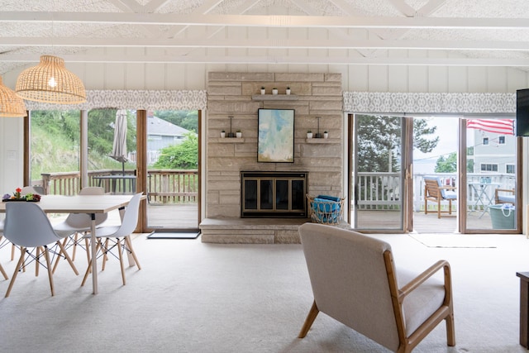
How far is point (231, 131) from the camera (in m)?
5.516
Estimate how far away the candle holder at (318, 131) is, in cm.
552.3
